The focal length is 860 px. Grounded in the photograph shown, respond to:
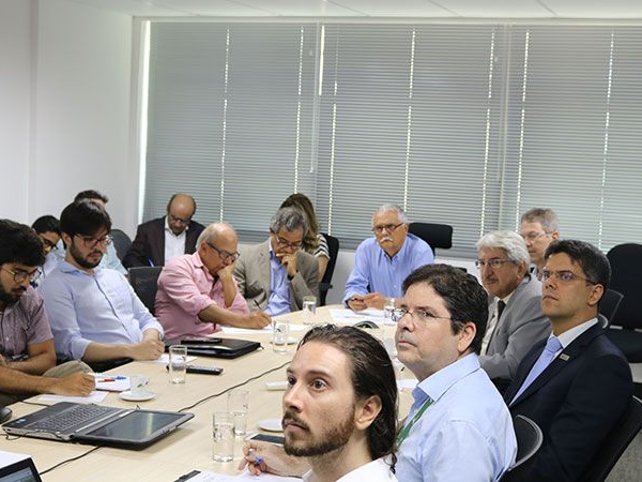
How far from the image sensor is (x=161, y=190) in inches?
325

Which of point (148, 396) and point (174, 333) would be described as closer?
point (148, 396)

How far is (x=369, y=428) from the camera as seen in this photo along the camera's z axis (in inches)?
72.1

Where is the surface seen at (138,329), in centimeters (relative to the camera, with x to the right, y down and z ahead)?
(-99, 48, 470)

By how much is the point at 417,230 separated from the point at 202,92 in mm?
2506

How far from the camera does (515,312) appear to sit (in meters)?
4.14

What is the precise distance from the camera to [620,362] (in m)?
2.90

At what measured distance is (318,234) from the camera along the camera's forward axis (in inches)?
285

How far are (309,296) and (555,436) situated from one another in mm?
2931

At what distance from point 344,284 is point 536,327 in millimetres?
3730

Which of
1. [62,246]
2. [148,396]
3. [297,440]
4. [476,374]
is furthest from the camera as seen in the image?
[62,246]

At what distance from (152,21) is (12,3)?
1711 millimetres

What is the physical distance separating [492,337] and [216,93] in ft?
15.0

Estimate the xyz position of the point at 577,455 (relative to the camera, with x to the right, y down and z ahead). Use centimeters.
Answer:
(83, 70, 279)

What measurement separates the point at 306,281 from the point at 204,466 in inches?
137

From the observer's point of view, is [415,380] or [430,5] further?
[430,5]

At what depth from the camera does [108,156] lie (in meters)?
7.98

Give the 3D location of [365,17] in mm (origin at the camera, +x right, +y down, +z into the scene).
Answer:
(384, -1930, 7459)

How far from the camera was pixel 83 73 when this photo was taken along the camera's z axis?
7509 mm

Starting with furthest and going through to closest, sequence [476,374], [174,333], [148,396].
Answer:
[174,333], [148,396], [476,374]

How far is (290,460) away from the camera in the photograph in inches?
102

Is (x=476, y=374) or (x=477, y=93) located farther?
(x=477, y=93)

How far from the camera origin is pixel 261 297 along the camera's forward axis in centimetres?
590
